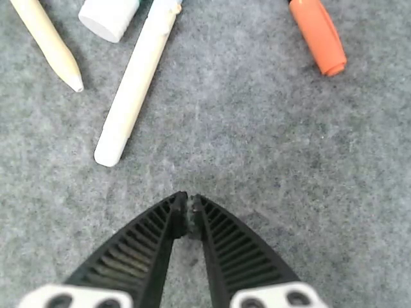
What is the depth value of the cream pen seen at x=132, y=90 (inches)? It's 5.3 in away.
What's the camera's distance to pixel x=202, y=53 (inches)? The depth is 5.7 in.
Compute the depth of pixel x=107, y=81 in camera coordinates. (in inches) Maybe 5.6 in.
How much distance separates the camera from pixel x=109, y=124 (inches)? Pixel x=109, y=124 sits about 5.2 in away.
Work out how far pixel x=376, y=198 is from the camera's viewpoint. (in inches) I'd say 5.5 in.
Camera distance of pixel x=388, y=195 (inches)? Estimated at 5.5 in.
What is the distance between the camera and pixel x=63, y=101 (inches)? I'd estimate 5.5 in.
